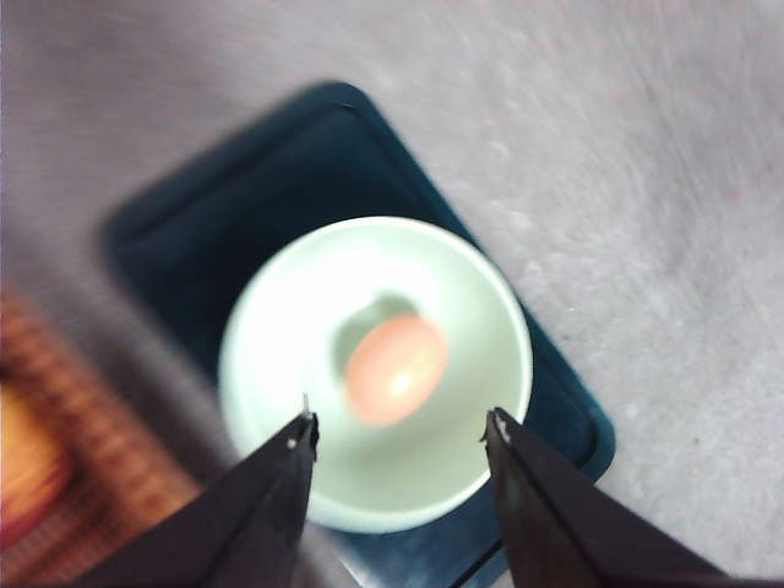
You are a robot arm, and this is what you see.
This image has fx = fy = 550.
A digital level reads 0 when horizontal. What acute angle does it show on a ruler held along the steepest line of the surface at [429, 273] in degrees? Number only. 63
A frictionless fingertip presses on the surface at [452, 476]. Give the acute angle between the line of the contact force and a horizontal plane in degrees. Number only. 27
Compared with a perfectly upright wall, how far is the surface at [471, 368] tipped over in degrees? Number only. 29
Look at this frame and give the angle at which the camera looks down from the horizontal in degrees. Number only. 77
